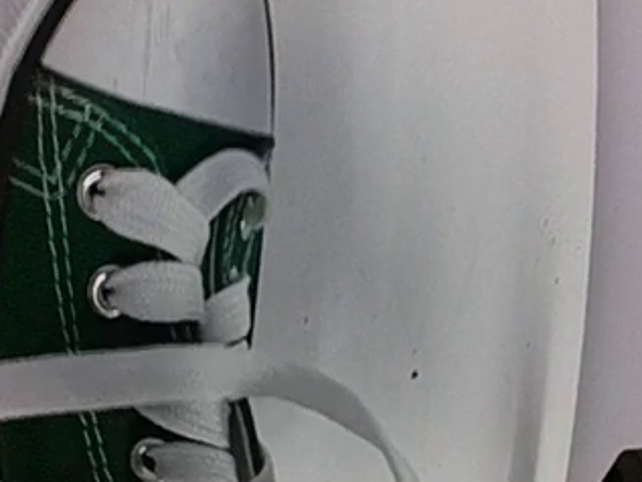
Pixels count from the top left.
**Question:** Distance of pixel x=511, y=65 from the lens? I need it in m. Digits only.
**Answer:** 0.416

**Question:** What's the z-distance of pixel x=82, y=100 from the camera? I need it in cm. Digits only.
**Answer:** 11.8

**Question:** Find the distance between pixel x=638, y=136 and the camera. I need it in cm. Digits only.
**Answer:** 63.4

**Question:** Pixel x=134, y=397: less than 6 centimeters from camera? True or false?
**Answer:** False

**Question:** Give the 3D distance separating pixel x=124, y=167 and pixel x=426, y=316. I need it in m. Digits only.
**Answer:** 0.232

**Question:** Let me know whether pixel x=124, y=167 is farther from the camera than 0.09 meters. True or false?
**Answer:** True

